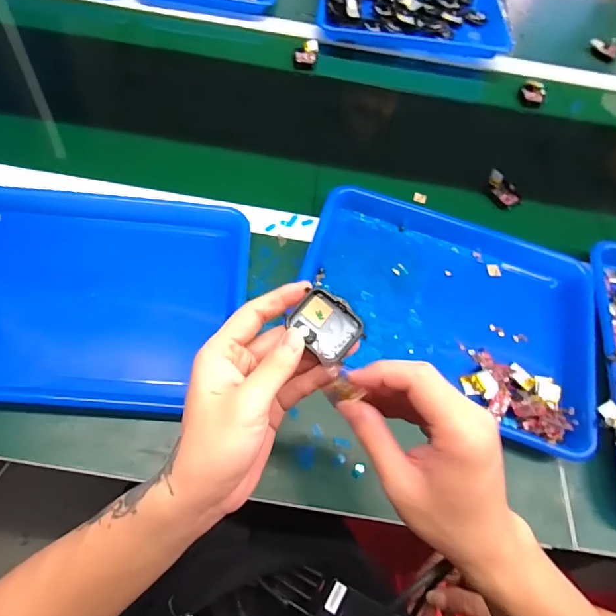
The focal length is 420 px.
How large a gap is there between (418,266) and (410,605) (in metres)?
0.355

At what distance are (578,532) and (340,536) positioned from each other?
24.9cm

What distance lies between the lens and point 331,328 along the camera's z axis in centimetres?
27.7

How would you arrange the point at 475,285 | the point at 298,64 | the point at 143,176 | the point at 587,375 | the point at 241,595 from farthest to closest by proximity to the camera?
1. the point at 143,176
2. the point at 298,64
3. the point at 475,285
4. the point at 587,375
5. the point at 241,595

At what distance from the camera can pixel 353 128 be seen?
1.292m

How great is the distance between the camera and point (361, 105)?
1236mm

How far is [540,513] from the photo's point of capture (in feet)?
1.446

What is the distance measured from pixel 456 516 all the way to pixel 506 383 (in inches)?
10.41

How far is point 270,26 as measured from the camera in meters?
0.722

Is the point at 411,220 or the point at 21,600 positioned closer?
the point at 21,600

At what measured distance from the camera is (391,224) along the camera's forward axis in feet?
1.802

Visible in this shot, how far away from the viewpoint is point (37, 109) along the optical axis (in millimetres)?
852

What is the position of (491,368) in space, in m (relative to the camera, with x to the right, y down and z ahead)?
(0.194, 0.065, 0.479)

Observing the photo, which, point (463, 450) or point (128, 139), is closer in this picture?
point (463, 450)

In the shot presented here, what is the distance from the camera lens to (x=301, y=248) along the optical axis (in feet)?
1.693

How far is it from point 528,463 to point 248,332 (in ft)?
1.212

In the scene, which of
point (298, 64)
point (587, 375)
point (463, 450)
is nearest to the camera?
point (463, 450)

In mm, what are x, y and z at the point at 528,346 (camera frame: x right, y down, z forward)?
(245, 43, 508)

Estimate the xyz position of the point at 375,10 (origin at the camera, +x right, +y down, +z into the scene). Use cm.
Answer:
(11.1, -51.5, 73.4)

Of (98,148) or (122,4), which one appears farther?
(98,148)

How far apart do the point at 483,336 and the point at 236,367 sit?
13.68 inches

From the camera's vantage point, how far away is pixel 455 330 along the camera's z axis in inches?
19.80

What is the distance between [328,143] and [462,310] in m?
0.978
